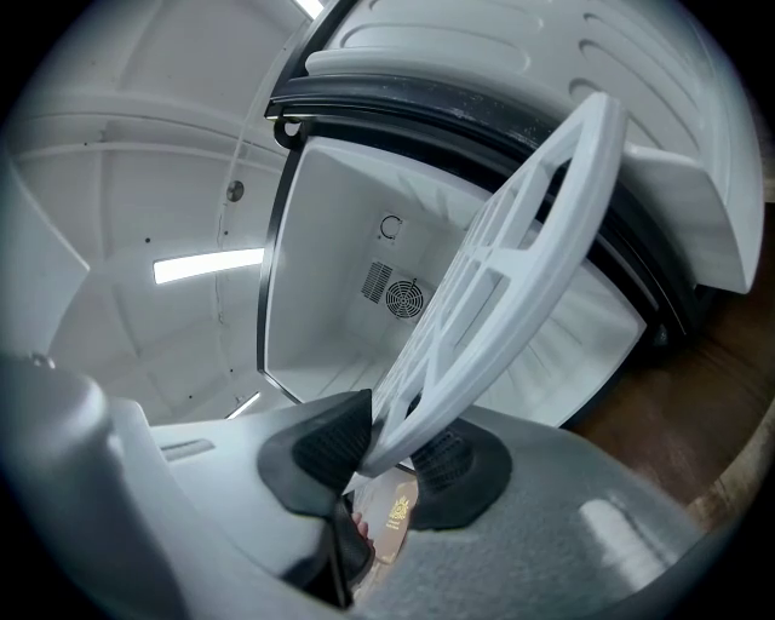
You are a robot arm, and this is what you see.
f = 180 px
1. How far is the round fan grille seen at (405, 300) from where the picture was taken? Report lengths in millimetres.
379 millimetres
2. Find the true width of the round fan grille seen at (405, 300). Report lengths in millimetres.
80 millimetres
